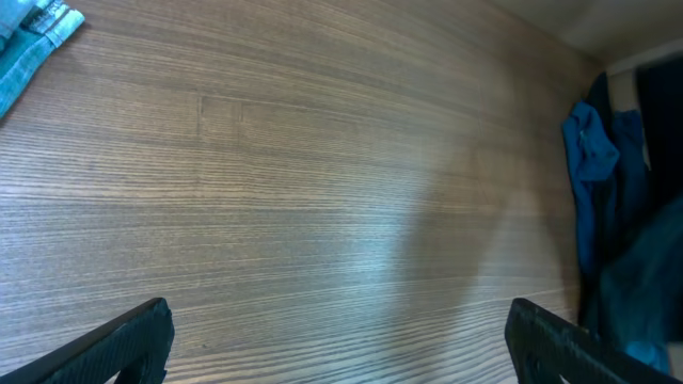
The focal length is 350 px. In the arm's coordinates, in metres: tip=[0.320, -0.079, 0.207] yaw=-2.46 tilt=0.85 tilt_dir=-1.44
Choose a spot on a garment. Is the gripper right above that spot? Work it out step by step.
Garment: at (50, 21)
Spot straight below the gripper: (201, 289)
Gap right in the image ≈ -0.124 m
Gap up in the image ≈ 0.188 m
Image right, in the arm's axes = (cos(yaw), sin(yaw)) = (cos(-2.46), sin(-2.46)) = (-0.777, -0.630)
Image up, in the arm's axes = (-sin(yaw), cos(yaw)) = (0.630, -0.777)
Move = gap right * image right + gap up * image up = -0.124 * (-0.777, -0.630) + 0.188 * (0.630, -0.777) = (0.215, -0.068) m
New position = tip + move = (0.320, -0.079) + (0.215, -0.068) = (0.535, -0.147) m
Length of the move = sqrt(0.215^2 + (-0.068)^2) = 0.225 m
Lined up (within 0.02 m)? 0.225 >= 0.02, so no
